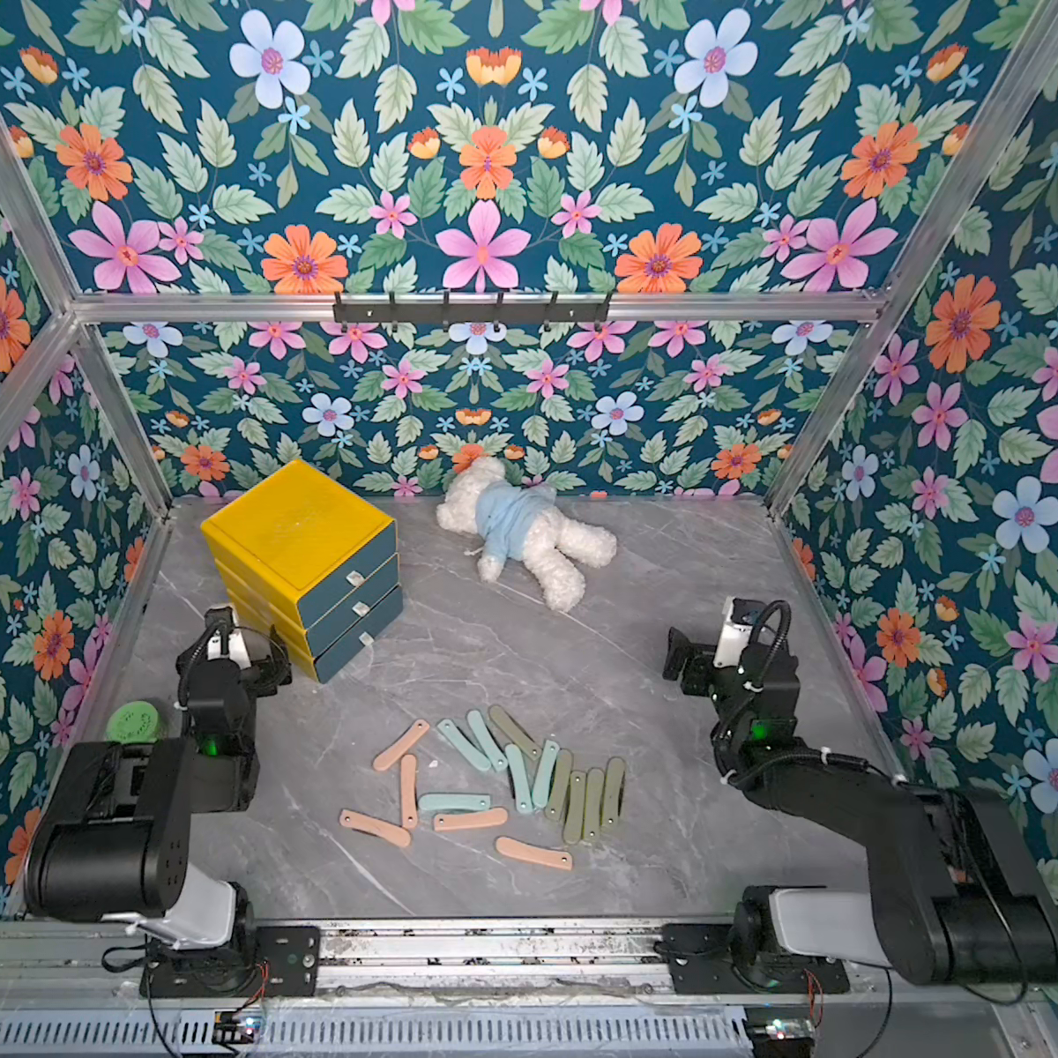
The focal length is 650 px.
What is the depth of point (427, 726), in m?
0.935
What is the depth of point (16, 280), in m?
0.857
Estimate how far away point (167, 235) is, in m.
0.877
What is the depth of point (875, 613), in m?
1.008
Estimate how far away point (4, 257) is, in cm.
84.0
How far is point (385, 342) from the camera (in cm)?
101.2
